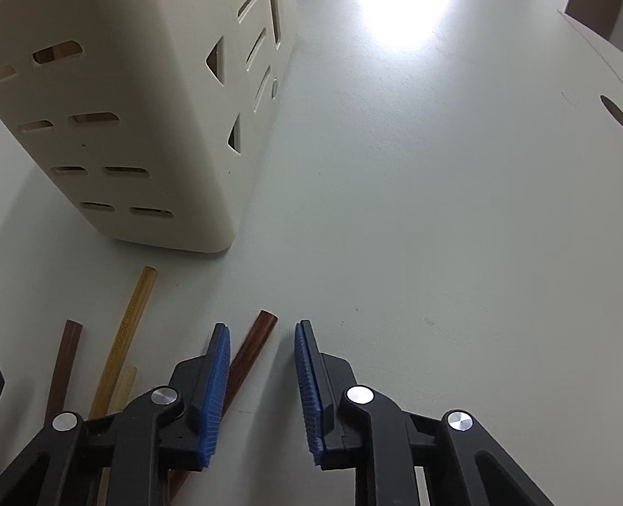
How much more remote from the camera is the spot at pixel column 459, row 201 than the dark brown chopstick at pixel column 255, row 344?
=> 1.3 inches
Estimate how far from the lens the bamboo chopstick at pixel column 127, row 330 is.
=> 4.9 inches
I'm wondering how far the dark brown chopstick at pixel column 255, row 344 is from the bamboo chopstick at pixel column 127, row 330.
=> 2.3 inches
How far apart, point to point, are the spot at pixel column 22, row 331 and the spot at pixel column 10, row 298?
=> 1.0 inches
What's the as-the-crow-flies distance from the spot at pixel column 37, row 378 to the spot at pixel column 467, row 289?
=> 8.2 inches
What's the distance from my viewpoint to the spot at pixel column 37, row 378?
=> 4.3 inches
